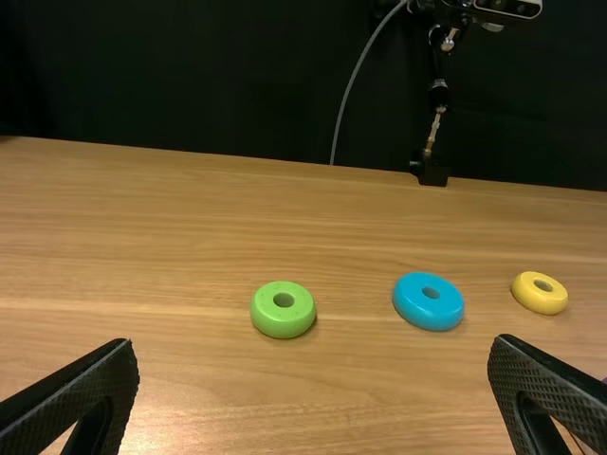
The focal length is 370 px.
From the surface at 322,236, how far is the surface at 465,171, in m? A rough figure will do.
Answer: I get 0.48 meters.
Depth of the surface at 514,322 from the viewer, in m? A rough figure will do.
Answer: 0.34 meters, roughly.
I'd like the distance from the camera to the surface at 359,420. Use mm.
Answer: It's roughly 236 millimeters from the lens.
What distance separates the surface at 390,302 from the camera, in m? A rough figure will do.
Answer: 0.34 meters or so.
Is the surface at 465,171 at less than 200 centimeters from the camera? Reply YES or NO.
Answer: YES
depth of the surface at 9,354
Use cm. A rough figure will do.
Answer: Maybe 24 centimeters.
